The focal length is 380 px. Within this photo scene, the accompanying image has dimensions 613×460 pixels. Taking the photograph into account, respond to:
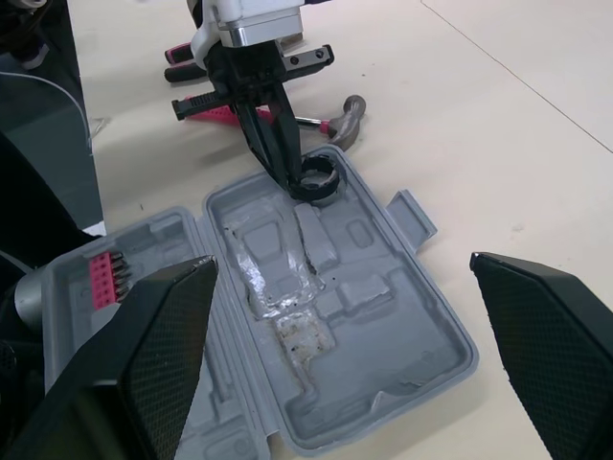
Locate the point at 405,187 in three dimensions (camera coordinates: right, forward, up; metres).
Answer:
(0.079, 0.301, 0.035)

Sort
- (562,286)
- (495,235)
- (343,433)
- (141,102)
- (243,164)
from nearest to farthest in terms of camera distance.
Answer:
(562,286), (343,433), (495,235), (243,164), (141,102)

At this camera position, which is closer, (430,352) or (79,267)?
(430,352)

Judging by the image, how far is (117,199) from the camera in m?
0.33

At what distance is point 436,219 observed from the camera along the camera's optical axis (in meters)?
0.28

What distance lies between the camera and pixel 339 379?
22.5 centimetres

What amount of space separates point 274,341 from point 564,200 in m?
0.24

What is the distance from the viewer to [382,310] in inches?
9.51

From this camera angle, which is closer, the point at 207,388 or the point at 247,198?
the point at 207,388

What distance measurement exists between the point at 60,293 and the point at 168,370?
0.26 m

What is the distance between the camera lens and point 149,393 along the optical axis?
0.06 metres

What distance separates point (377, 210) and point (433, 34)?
0.25m

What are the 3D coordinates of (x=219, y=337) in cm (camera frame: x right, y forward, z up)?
(-5.6, 24.3, -7.0)

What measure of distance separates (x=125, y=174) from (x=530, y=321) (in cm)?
35.5

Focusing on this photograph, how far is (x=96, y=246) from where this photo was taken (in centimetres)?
28.5

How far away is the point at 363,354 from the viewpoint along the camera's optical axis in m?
0.23

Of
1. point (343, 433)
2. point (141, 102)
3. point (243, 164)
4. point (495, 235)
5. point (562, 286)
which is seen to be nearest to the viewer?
point (562, 286)

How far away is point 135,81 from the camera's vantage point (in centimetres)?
42.5

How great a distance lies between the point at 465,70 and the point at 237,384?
1.151ft

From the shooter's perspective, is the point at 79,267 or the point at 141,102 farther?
the point at 141,102

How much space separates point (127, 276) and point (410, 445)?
224 mm

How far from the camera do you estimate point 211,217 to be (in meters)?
0.29

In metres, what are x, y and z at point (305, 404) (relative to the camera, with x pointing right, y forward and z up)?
(-0.001, 0.219, -0.102)
